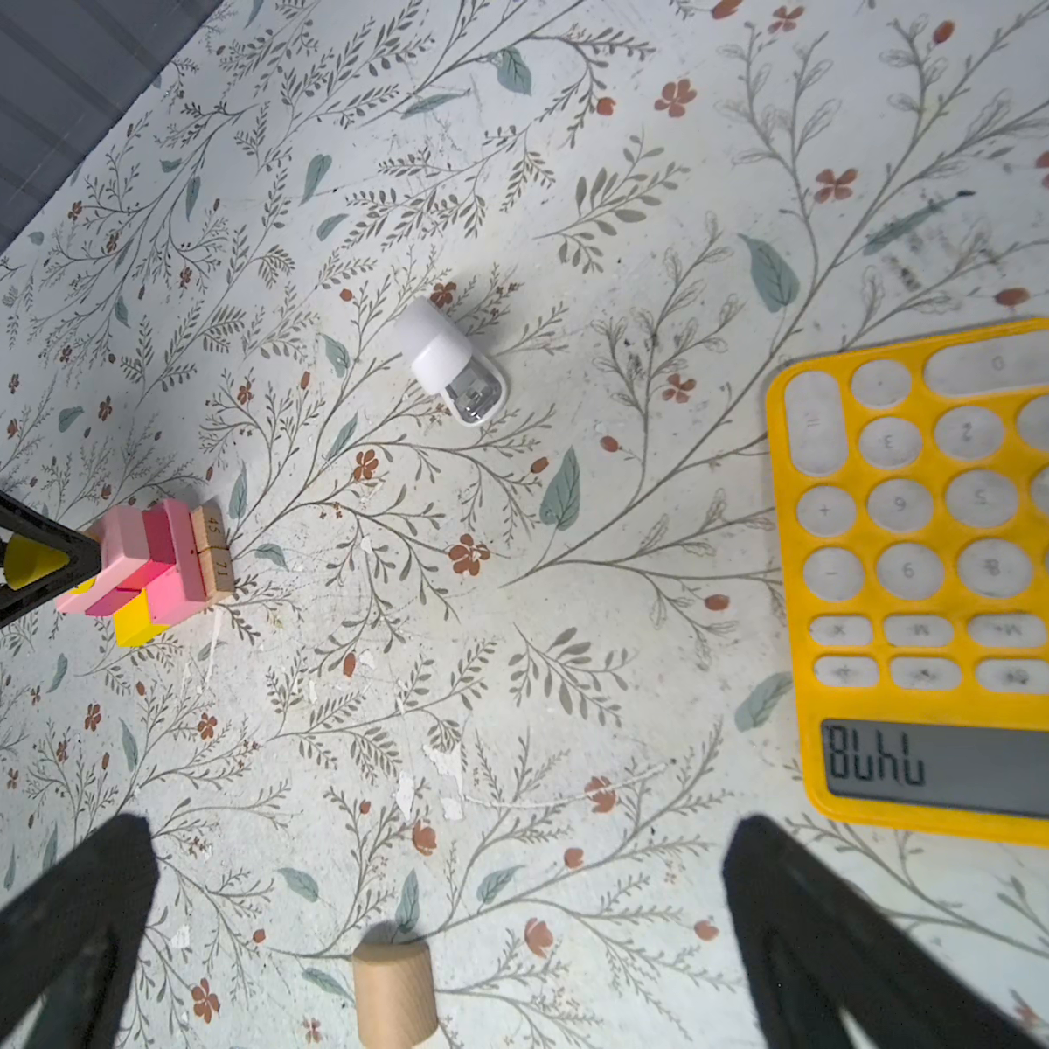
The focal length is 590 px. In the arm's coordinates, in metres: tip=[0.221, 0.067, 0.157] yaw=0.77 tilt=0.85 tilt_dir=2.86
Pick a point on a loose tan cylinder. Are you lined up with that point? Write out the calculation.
Loose tan cylinder: pixel (394, 989)
Spot straight below the gripper: (630, 742)
Gap right in the picture ≈ -0.096 m
Gap up in the picture ≈ -0.092 m
Picture right, in the arm's axes = (cos(yaw), sin(yaw)) = (cos(0.77), sin(0.77)) = (0.718, 0.696)
Picture up, in the arm's axes = (-sin(yaw), cos(yaw)) = (-0.696, 0.718)
Move = gap right · picture right + gap up · picture up = -0.096 · (0.718, 0.696) + (-0.092) · (-0.696, 0.718) = (-0.005, -0.133) m
New position = tip + move = (0.221, 0.067) + (-0.005, -0.133) = (0.216, -0.066) m
Distance to move = √((-0.005)² + (-0.133)²) = 0.133 m
Lined up (within 0.02 m)? 0.133 ≥ 0.02, so no
